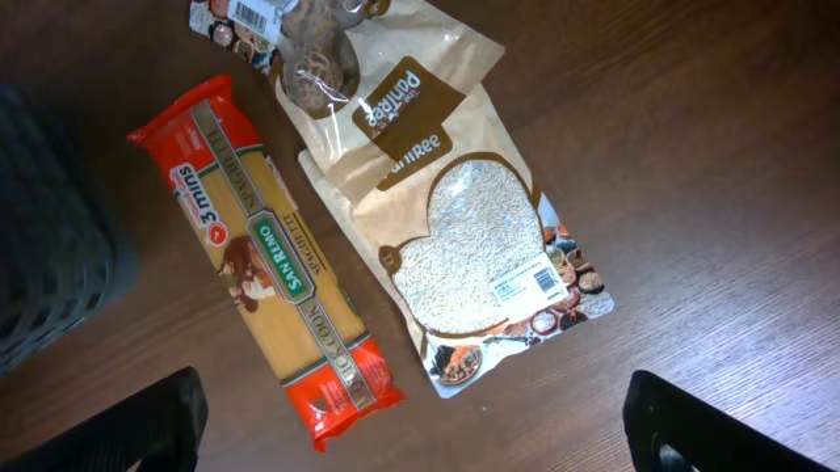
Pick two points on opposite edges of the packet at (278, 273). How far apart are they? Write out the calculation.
Real size: about 29.7 cm
Endpoints: (175, 102), (363, 414)
Apparent size = sqrt((363 - 175)^2 + (414 - 102)^2) = 364 px
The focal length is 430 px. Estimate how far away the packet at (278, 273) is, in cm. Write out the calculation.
Depth = focal length * real size / apparent size = 430 * 29.7 / 364 = 35.1 cm
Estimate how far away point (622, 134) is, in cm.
33.4
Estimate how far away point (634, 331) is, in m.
0.34
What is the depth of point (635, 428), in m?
0.09
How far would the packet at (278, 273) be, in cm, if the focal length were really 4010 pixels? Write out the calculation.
Depth = focal length * real size / apparent size = 4010 * 29.7 / 364 = 327.2 cm
